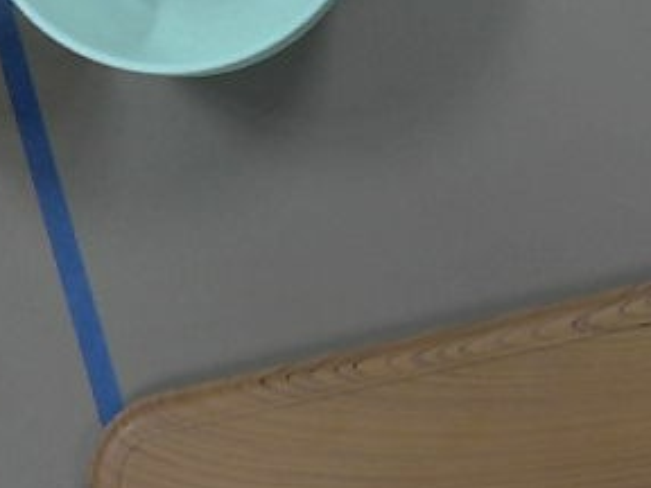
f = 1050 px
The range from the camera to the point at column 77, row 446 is 15.8 in.
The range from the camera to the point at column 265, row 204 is 15.8 in.
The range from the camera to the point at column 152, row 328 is 15.8 in.
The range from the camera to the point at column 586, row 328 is 14.4 in.
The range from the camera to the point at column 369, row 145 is 15.7 in.
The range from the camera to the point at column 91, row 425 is 15.8 in.
